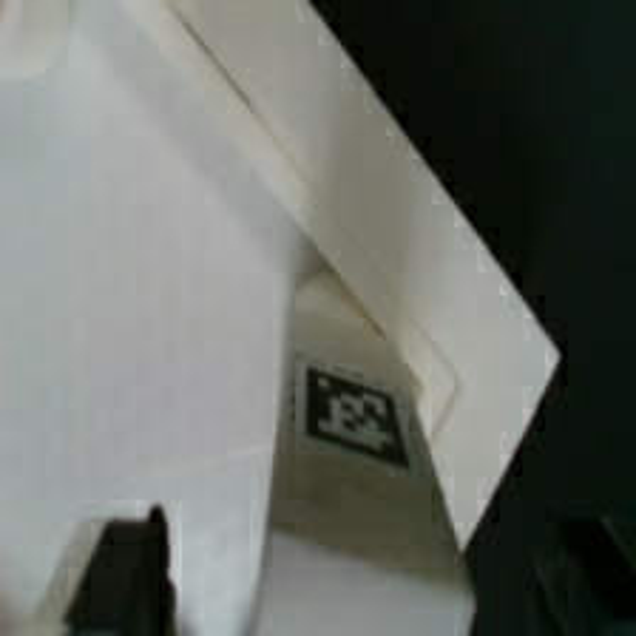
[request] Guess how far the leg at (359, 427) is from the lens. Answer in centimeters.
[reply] 9.0 centimeters
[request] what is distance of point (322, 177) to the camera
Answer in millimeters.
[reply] 120 millimeters
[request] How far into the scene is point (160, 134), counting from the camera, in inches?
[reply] 5.7 inches
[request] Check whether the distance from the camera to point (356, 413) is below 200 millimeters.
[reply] yes
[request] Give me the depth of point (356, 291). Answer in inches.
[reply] 5.0 inches
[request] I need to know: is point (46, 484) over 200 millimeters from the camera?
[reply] no
